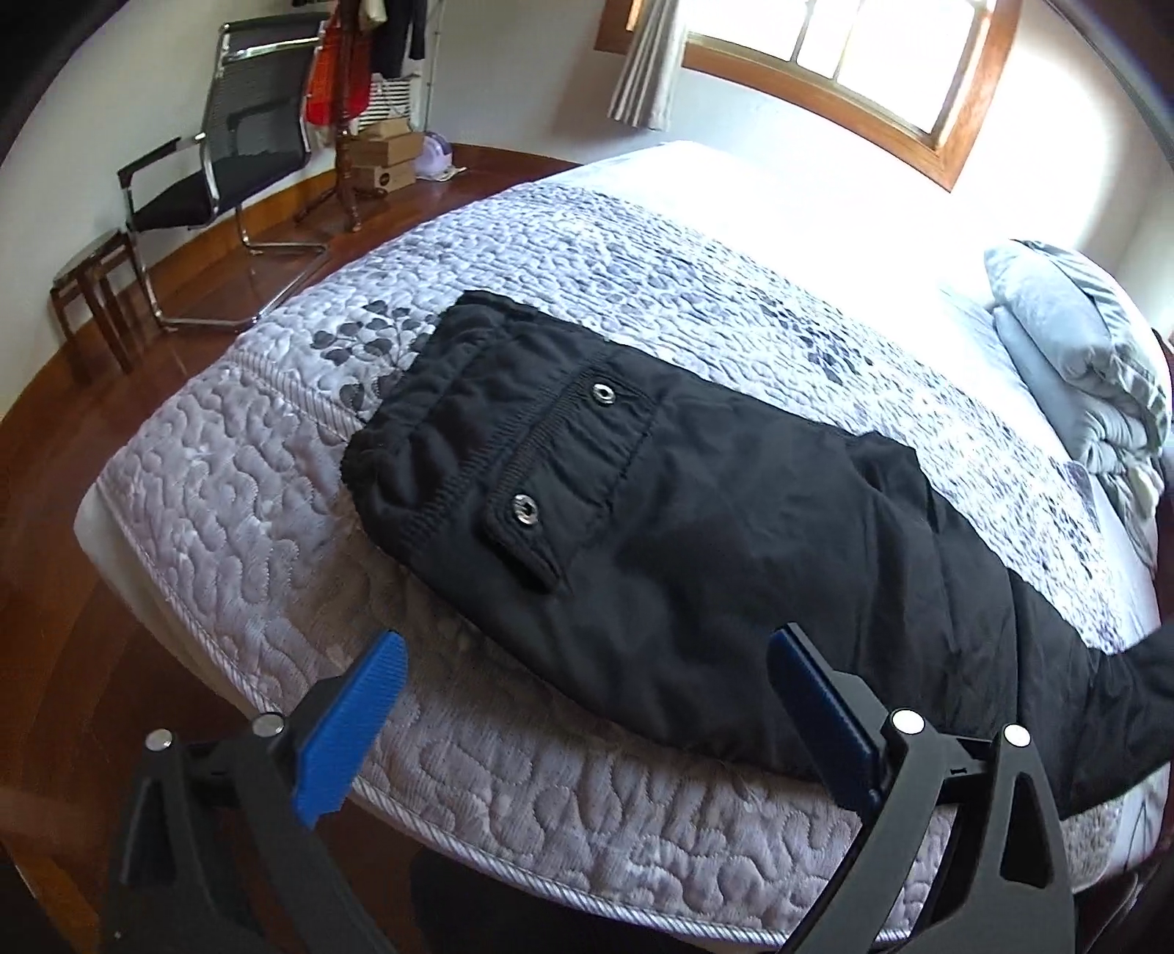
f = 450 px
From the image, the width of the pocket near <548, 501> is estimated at 46 mm.
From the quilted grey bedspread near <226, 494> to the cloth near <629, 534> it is 241 mm.
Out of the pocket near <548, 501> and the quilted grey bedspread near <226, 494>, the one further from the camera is the quilted grey bedspread.
